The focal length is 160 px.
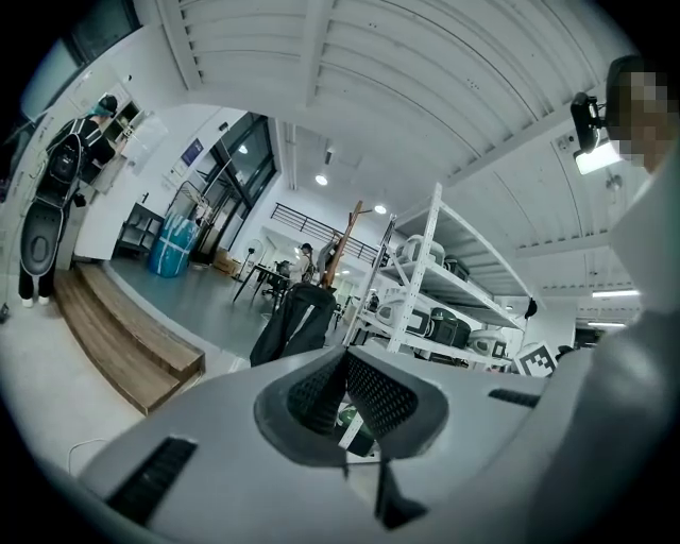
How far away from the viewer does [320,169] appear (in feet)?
17.257

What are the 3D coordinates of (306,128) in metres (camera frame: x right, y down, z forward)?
(-0.406, -1.589, 1.444)

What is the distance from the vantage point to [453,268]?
102.0 centimetres

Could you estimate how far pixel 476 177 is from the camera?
50.00 inches

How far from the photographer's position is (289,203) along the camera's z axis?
6.463 m

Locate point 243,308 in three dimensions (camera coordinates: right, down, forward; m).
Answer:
(-1.583, 0.645, 2.298)

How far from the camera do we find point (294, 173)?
227.67 inches

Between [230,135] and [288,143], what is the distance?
7.342 ft

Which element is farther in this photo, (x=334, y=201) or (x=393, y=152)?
(x=334, y=201)

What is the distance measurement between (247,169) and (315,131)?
3.751m

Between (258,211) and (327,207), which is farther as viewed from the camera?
(327,207)

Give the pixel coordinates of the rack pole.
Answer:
(342, 237)

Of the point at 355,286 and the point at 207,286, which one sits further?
the point at 355,286

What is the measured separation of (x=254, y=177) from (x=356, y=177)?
3457 millimetres

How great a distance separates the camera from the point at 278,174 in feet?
18.677

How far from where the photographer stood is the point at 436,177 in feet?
5.648

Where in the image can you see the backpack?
[299,324]

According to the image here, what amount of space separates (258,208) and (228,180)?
194.3 centimetres

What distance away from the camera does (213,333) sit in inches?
46.72
